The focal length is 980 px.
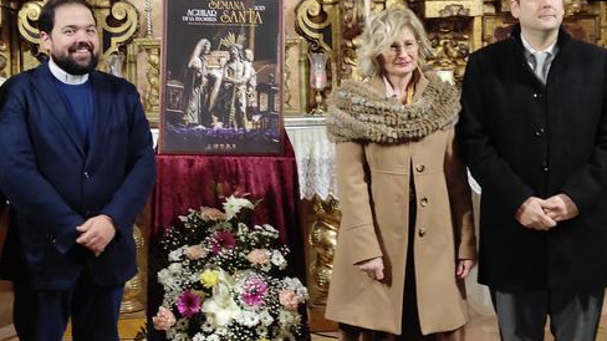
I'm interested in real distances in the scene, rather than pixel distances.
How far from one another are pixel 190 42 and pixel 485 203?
1567 millimetres

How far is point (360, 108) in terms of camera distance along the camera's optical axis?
3.51 m

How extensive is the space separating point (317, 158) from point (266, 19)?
0.94m

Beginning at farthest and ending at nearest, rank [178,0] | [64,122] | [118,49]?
[118,49]
[178,0]
[64,122]

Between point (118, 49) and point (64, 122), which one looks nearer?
point (64, 122)

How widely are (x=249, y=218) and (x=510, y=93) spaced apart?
1.34 m

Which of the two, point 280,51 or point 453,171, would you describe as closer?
point 453,171

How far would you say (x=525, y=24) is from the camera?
3.62m

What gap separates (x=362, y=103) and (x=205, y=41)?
1.16 meters

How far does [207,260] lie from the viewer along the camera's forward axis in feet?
13.6

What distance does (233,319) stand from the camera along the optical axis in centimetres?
398

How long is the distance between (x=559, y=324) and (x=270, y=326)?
1171mm

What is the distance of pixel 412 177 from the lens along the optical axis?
3.50m

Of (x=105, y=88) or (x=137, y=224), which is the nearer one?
(x=105, y=88)

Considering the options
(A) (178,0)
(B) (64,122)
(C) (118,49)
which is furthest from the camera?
(C) (118,49)

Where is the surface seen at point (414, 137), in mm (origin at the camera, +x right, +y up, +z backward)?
(395, 119, -3481)

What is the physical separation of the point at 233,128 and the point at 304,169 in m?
0.75

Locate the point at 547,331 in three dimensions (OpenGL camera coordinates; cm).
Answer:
(130, -86, -531)

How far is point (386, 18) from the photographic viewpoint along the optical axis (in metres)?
3.52

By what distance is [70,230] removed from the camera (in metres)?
3.34

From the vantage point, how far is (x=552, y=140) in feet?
11.6

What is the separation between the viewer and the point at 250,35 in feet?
14.5

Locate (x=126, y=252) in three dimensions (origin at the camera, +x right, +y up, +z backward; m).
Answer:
(-0.64, -0.29, -3.54)
